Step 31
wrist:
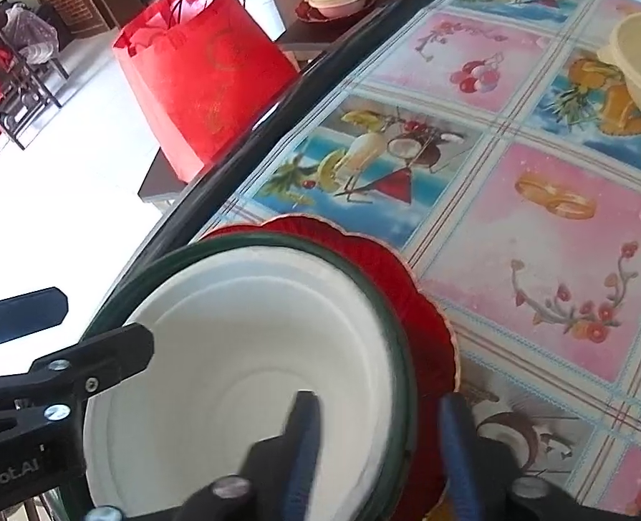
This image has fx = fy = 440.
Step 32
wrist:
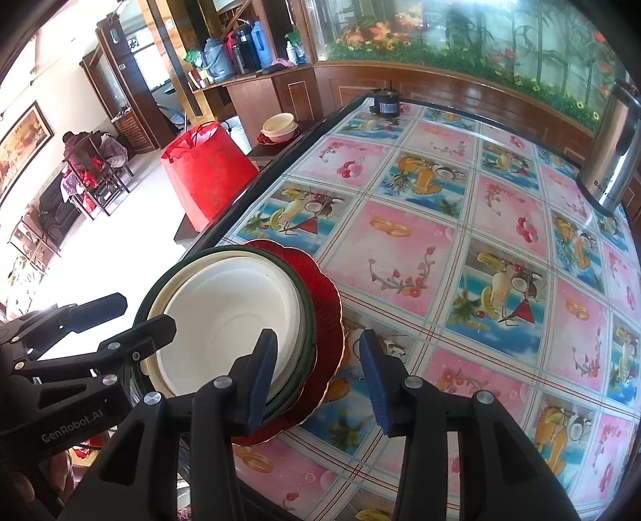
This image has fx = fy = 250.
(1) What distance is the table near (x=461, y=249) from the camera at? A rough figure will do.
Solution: 257 millimeters
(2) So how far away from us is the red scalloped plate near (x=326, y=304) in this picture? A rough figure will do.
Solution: 205 millimeters
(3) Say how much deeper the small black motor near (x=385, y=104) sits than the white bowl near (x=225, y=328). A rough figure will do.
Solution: 213 millimeters
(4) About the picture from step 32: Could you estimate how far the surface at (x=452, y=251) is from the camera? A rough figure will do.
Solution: 258 millimeters
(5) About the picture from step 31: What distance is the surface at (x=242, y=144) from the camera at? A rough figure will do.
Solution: 353 millimeters
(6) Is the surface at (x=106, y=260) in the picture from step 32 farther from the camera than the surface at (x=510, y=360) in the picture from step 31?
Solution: yes
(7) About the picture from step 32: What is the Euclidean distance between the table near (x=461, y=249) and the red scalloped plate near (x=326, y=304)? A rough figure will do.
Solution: 179 millimeters
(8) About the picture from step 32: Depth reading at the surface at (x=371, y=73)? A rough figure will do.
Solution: 928 millimeters
